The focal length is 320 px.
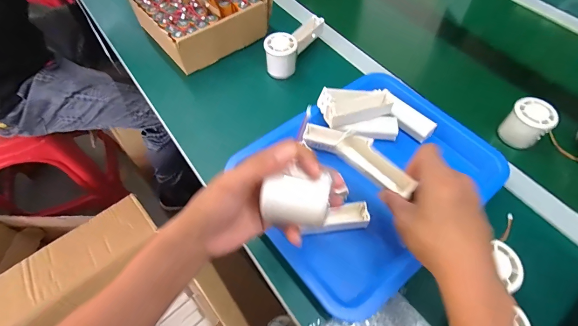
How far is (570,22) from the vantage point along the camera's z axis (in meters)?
0.727

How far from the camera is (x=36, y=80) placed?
799 millimetres

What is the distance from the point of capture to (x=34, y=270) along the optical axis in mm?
734

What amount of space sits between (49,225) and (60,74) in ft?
1.585

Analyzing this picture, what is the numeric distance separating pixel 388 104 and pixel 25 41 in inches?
34.75

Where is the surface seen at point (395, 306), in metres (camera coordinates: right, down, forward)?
(0.125, 0.167, 0.372)

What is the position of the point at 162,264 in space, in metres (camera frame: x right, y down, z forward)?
(-0.120, 0.096, 0.303)

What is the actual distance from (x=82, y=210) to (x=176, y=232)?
1063 mm

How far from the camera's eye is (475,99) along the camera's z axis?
101.0 centimetres

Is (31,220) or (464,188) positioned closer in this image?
(464,188)

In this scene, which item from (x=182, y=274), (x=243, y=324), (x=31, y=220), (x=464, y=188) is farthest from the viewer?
(x=31, y=220)

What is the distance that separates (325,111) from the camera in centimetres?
48.3

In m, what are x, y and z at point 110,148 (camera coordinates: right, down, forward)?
(-0.667, -0.055, 1.195)

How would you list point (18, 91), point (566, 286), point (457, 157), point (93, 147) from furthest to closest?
point (93, 147), point (18, 91), point (457, 157), point (566, 286)

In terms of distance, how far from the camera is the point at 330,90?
481 millimetres

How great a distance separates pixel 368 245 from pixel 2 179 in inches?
55.03

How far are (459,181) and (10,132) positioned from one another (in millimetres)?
1051

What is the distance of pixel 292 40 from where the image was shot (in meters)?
0.564

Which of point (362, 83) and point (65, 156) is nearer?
point (362, 83)

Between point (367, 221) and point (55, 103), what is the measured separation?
0.847 m

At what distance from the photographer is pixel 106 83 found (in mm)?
865

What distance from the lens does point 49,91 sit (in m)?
0.792
